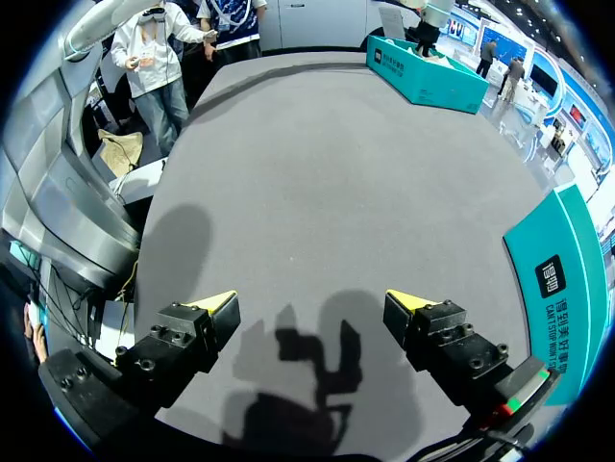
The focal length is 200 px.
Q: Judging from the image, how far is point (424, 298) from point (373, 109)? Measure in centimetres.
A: roughly 41.4cm
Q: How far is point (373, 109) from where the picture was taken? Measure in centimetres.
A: roughly 41.4cm
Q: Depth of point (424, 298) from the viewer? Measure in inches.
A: roughly 8.2in
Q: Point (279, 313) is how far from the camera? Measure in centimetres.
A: roughly 20.9cm
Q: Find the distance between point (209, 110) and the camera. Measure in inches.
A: roughly 17.8in
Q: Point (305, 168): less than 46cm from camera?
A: yep
